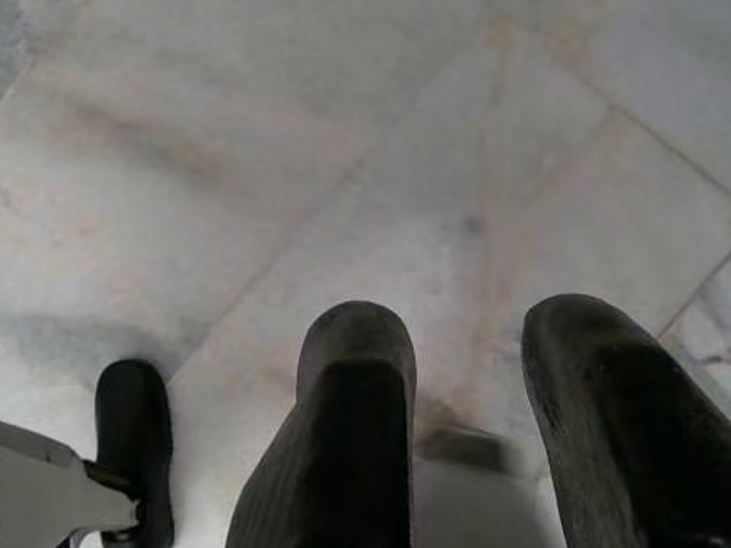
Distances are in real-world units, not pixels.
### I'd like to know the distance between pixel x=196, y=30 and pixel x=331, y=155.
around 184 mm

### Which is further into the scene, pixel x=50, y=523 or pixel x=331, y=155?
pixel x=331, y=155

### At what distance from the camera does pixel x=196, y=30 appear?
around 669 mm

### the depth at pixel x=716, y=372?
around 618 mm

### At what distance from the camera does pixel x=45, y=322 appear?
around 666 mm

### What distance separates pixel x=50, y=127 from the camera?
around 678 mm

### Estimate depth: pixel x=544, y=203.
around 635 mm

